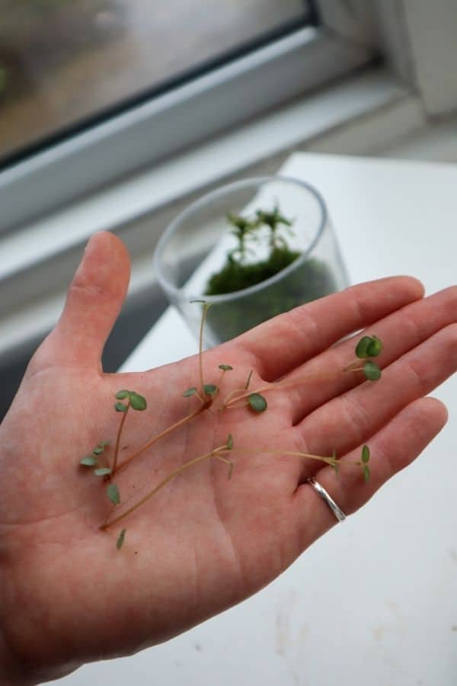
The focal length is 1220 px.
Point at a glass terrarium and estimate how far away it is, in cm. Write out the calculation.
Pixel: (249, 255)
Edge pixels: (162, 287), (330, 225)
Apparent size = √((330 - 162)² + (287 - 225)²) = 179 px
Real size ≈ 7.5 cm
Depth = focal length · real size / apparent size = 1220 · 7.5 / 179 = 51.1 cm
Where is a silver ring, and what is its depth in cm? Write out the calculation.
Pixel: (327, 498)
Edge pixels: (308, 476), (344, 519)
Apparent size = √((344 - 308)² + (519 - 476)²) = 56 px
Real size ≈ 1.8 cm
Depth = focal length · real size / apparent size = 1220 · 1.8 / 56 = 39.2 cm
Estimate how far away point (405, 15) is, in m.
0.628
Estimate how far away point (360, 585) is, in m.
0.418
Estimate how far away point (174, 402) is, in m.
0.434
